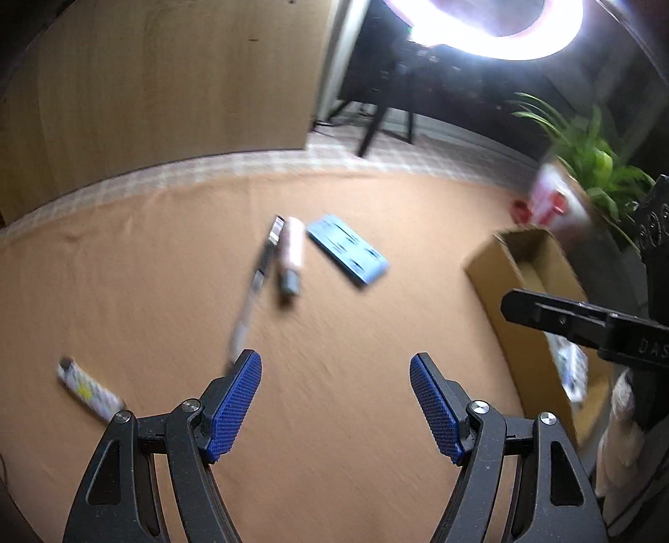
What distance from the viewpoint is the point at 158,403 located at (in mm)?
145

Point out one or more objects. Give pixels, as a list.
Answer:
- small tube (90,391)

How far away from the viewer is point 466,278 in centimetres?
27.6

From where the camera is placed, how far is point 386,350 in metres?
0.211

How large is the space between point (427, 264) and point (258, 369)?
0.716ft

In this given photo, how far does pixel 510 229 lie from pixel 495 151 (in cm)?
52.2

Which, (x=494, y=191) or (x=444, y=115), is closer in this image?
(x=494, y=191)

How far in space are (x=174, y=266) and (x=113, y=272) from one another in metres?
0.070

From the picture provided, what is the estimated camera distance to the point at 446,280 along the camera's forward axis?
266mm

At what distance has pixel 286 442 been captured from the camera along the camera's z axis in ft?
0.521

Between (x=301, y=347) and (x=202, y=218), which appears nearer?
(x=301, y=347)

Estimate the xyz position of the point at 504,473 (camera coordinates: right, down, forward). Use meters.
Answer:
(0.176, 0.199, 0.170)

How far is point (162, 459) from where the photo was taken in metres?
0.125

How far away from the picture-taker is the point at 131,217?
20.8 cm

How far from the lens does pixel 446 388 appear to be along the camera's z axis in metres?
0.082

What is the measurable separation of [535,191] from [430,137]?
0.821ft

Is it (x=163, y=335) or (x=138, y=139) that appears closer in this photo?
(x=163, y=335)

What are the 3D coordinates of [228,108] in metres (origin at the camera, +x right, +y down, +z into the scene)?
(-0.131, -0.213, 0.241)
